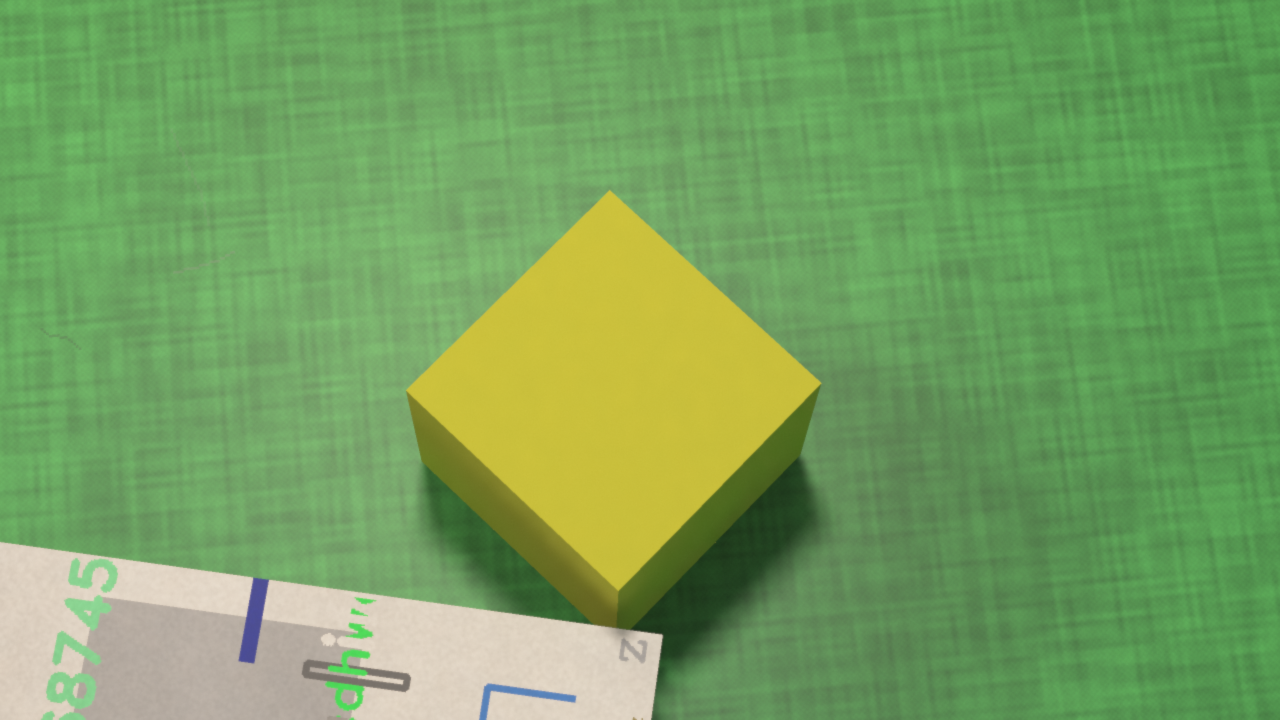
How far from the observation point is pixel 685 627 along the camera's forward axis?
18.06 inches

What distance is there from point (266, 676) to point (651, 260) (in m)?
0.08

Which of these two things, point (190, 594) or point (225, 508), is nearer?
point (190, 594)

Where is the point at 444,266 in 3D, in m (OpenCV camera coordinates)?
(-0.032, -0.015, 0.474)

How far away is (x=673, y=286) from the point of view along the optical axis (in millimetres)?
429

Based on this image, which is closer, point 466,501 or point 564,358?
point 564,358

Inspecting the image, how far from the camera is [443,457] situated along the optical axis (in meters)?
0.45

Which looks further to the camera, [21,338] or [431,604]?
[21,338]

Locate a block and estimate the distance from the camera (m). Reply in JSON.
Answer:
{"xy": [612, 415], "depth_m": 0.424}

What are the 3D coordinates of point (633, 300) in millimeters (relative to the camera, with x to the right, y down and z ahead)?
(-1, -9, 429)

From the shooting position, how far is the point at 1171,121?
483 mm

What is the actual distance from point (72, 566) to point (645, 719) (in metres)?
0.09

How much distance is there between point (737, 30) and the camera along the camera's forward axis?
486mm

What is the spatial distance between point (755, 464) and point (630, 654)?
0.03 meters

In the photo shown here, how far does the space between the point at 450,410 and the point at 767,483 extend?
6.1 centimetres

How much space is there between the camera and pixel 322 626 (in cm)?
43.0

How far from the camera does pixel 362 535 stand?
46.2 cm

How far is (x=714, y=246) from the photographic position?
0.48m
